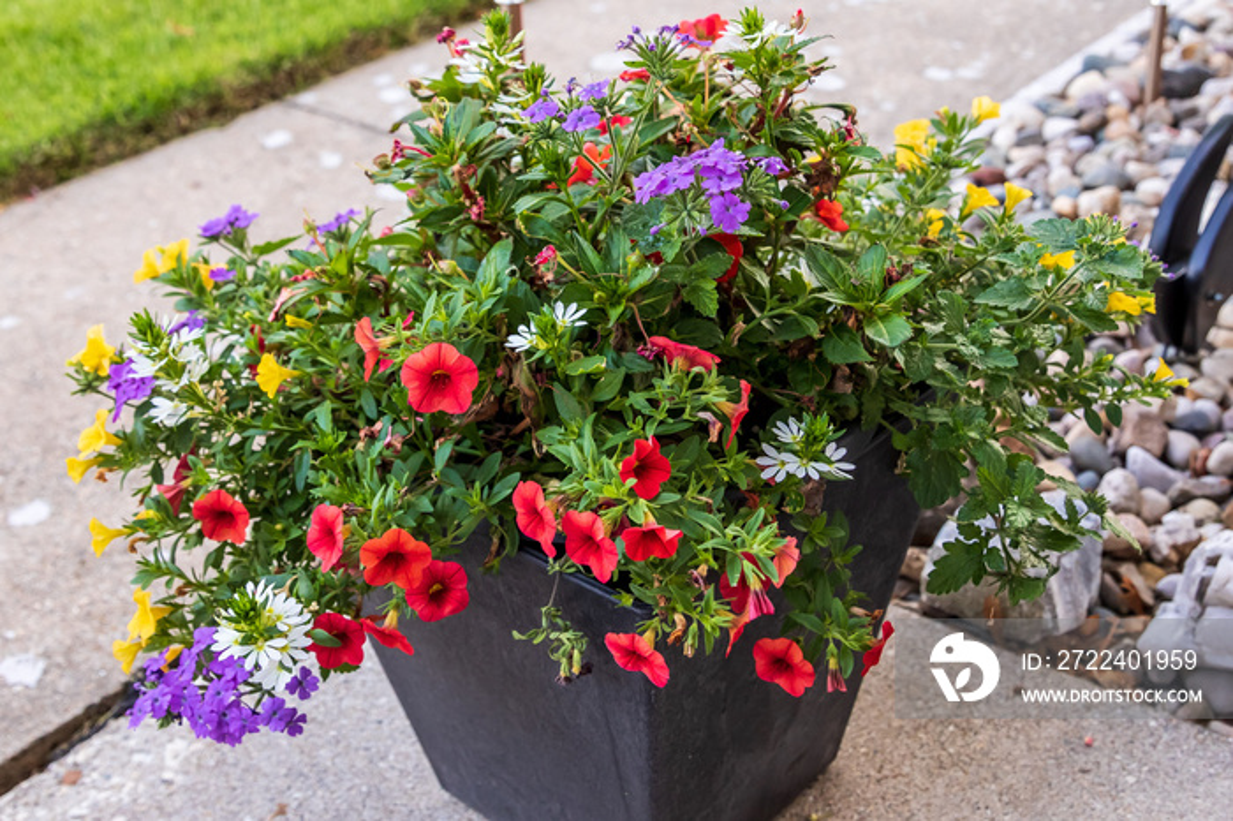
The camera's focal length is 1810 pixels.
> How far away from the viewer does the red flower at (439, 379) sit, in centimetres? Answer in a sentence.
The red flower at (439, 379) has a depth from the camera of 70.9 centimetres.
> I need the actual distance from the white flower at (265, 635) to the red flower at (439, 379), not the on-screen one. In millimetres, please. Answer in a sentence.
From the white flower at (265, 635) to the red flower at (439, 379) it is 125 millimetres.
